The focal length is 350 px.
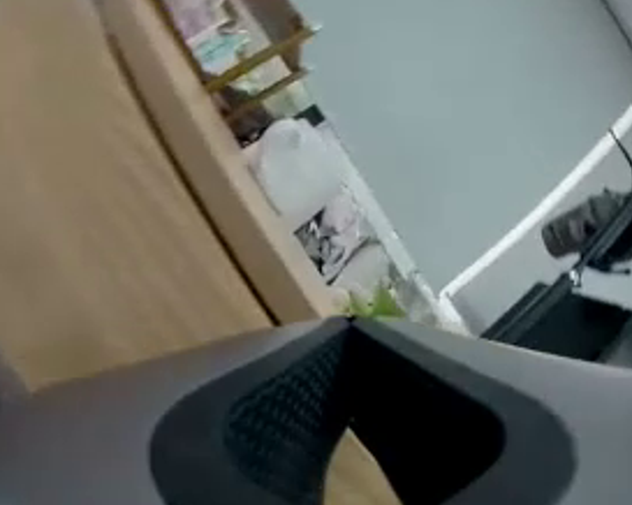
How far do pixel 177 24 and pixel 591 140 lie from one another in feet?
6.231

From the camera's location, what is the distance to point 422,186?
1.286m

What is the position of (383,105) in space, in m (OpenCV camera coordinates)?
(0.252, -0.550, 1.220)

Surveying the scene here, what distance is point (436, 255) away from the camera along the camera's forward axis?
1333 millimetres

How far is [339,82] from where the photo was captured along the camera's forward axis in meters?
1.187

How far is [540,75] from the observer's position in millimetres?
1278

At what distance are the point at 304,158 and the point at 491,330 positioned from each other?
878 millimetres

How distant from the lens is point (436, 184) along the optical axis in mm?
1292

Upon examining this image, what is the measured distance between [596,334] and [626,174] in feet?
4.019

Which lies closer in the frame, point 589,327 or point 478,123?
point 589,327

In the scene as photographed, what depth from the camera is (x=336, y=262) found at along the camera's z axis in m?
1.095

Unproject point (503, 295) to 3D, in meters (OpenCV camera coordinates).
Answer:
(0.783, 0.214, 1.399)

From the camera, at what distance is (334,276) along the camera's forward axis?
1.070 m

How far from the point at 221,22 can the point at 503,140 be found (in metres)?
1.221

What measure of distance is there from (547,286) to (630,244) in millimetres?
292

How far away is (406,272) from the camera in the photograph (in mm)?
1427

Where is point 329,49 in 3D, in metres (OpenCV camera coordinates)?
(0.041, -0.757, 1.163)

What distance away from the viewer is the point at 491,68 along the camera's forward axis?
1.247 metres

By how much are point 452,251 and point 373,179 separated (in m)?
0.432
